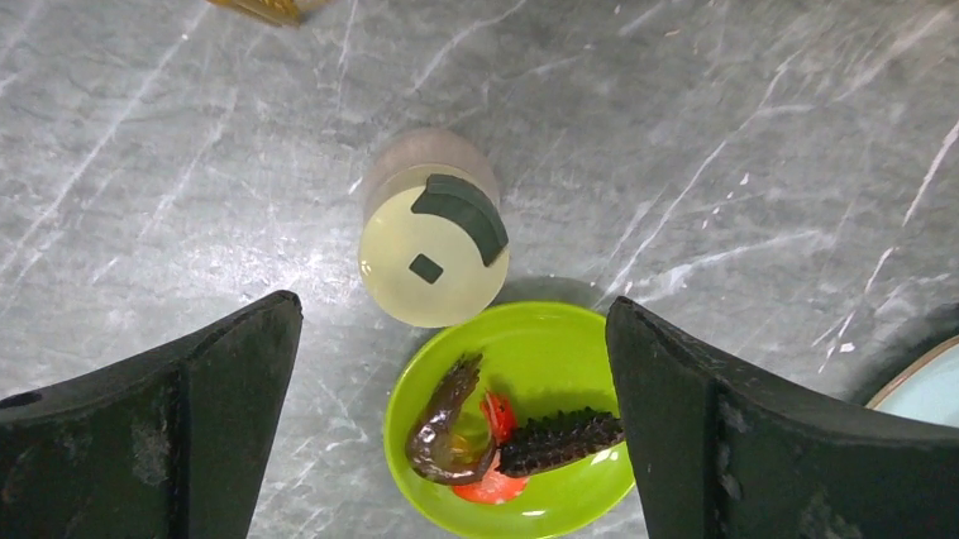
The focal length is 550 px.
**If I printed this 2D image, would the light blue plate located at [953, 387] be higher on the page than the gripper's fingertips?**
No.

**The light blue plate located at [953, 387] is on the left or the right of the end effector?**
For the light blue plate located at [953, 387], it's right.

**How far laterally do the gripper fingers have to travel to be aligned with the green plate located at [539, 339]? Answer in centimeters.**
My estimate is 4.1 cm to the right.

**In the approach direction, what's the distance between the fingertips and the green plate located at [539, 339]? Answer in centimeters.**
The green plate located at [539, 339]: 6.3 cm.

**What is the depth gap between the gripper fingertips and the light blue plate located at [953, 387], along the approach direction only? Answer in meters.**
Looks like 0.057 m.

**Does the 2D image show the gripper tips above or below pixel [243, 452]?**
In the 2D image, the gripper tips are above pixel [243, 452].

